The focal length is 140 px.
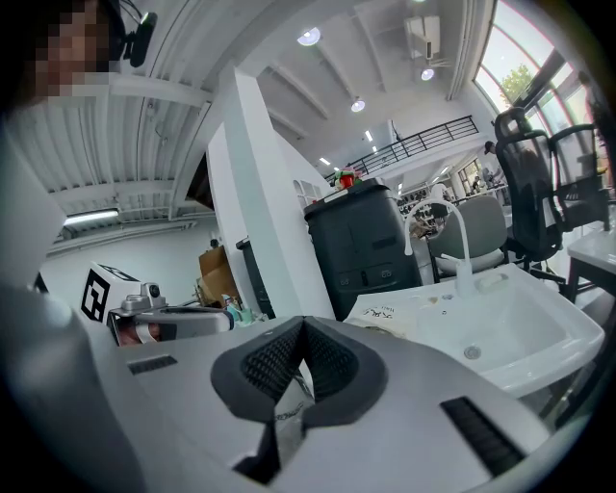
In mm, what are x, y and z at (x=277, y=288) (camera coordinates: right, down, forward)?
(-137, 216, 687)

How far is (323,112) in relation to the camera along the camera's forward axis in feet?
14.916

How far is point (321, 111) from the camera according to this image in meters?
4.507

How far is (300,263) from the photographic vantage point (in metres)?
0.698

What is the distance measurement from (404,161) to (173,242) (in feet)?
25.829

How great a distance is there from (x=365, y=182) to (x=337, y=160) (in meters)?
6.289

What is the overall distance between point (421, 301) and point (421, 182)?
22.119 ft

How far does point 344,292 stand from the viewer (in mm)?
818

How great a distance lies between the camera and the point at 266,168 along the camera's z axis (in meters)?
0.676

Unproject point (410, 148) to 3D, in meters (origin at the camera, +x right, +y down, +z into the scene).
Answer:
(4.076, -3.720, 4.322)

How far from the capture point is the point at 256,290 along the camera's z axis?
1.271m

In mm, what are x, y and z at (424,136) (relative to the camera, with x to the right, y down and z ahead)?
(4357, -3954, 3668)

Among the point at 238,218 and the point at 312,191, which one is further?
the point at 312,191

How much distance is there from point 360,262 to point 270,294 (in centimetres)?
50.4

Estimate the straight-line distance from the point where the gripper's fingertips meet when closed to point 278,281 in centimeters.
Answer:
59.6

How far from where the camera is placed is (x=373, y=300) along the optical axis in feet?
1.884

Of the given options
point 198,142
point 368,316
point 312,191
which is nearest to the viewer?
point 368,316

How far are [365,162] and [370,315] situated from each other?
6.570 meters

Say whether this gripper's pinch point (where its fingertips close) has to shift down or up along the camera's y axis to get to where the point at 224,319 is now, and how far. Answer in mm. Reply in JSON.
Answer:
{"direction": "down", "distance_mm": 25}

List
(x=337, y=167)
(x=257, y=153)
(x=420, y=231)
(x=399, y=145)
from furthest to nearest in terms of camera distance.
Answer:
(x=337, y=167) → (x=399, y=145) → (x=420, y=231) → (x=257, y=153)

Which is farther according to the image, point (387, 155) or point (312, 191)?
point (387, 155)

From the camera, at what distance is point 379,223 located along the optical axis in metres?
0.682

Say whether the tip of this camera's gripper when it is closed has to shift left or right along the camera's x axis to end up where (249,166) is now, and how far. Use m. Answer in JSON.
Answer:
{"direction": "left", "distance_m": 0.275}

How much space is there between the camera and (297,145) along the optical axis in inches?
235.29

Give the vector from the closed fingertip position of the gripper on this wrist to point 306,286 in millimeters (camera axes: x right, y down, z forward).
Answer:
(11, 152, 583)

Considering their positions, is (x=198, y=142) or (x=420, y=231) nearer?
(x=198, y=142)

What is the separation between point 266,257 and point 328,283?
417mm
